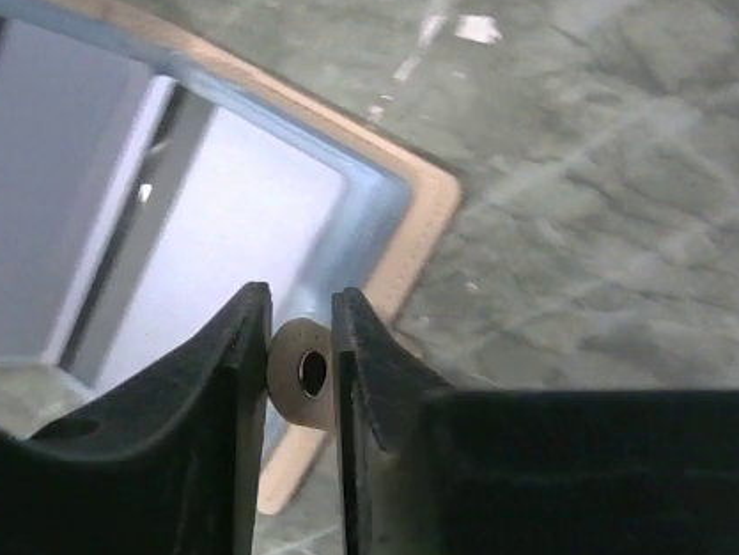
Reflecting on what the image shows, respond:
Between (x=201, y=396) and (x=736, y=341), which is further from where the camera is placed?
(x=736, y=341)

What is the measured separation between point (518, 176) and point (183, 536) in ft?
0.366

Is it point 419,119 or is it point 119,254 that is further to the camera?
point 119,254

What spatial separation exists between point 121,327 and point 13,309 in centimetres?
2.9

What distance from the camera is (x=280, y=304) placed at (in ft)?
0.588

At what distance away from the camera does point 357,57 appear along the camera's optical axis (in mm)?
163

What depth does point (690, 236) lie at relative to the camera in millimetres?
158

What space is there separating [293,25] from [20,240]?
0.084 metres

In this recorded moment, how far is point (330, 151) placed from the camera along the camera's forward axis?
169 millimetres

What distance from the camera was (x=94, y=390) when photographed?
20.0cm

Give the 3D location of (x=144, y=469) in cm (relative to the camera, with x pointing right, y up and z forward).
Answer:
(-2.1, -1.7, 6.4)

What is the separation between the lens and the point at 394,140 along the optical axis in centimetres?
16.6

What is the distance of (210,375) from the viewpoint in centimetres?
9.8

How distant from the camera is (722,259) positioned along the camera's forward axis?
158 mm

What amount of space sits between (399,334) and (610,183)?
2.42 inches

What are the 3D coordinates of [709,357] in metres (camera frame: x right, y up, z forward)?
(0.077, -0.018, 0.164)

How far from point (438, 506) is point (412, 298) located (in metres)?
0.125

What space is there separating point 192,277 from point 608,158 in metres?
0.106

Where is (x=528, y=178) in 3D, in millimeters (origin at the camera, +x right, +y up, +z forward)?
(37, 23, 162)

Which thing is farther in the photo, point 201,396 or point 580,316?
point 580,316

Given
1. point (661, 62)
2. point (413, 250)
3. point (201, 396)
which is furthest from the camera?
point (413, 250)

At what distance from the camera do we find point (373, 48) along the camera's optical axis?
0.530ft

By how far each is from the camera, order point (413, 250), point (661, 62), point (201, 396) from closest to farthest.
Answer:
point (201, 396) < point (661, 62) < point (413, 250)
